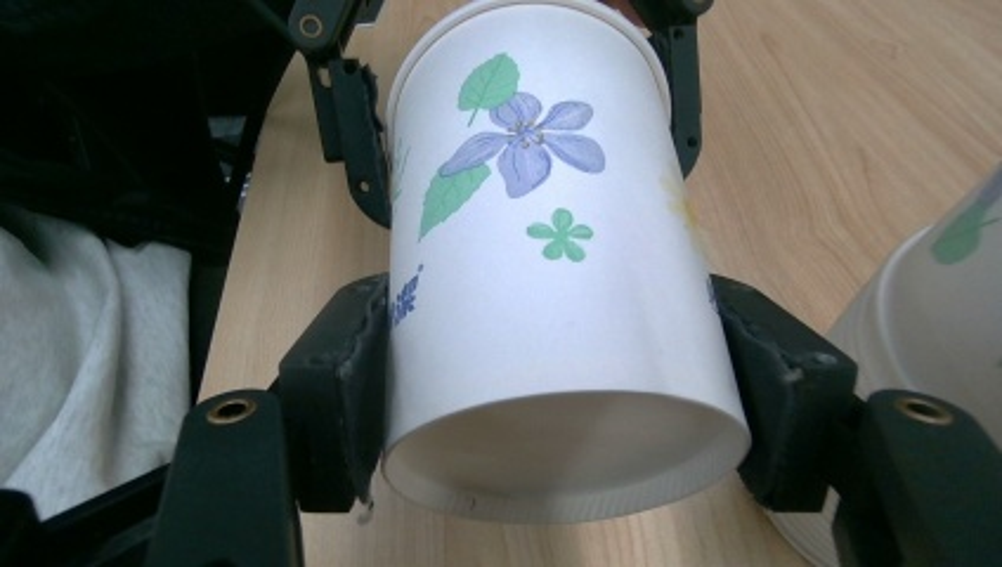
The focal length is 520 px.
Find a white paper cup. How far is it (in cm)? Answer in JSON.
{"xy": [568, 419], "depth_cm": 7.0}
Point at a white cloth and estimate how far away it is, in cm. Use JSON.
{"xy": [93, 291], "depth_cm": 29.2}
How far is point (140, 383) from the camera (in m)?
0.26
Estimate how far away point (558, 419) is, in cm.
6.9
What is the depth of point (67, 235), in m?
0.31
